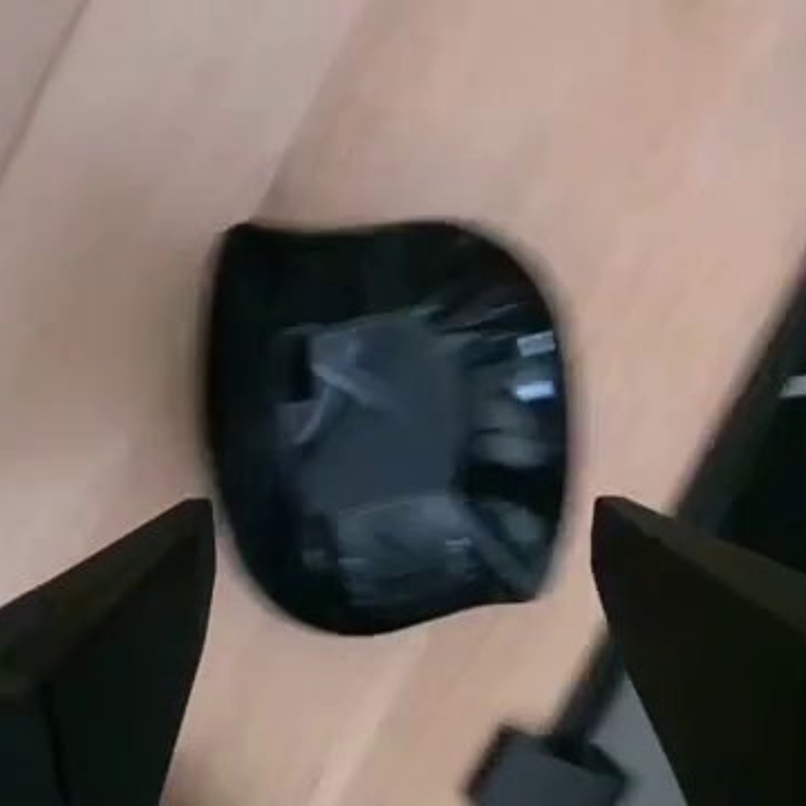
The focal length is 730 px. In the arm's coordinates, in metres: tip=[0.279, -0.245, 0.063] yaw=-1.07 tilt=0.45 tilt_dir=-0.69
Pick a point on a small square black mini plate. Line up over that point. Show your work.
Small square black mini plate: at (383, 415)
Spot straight below the gripper: (316, 472)
Offset right in the picture ≈ 0.015 m
Offset up in the picture ≈ 0.011 m
Picture right, in the arm's axes = (cos(yaw), sin(yaw)) = (cos(-1.07), sin(-1.07)) = (0.480, -0.877)
Picture up, in the arm's axes = (-sin(yaw), cos(yaw)) = (0.877, 0.480)
Move = offset right × picture right + offset up × picture up = 0.015 × (0.480, -0.877) + 0.011 × (0.877, 0.480) = (0.017, -0.008) m
Goal = tip + move = (0.279, -0.245) + (0.017, -0.008) = (0.296, -0.253) m
Distance to move = √(0.017² + (-0.008)²) = 0.019 m
Lined up to begin with (within 0.02 m)? 0.019 < 0.02, so yes
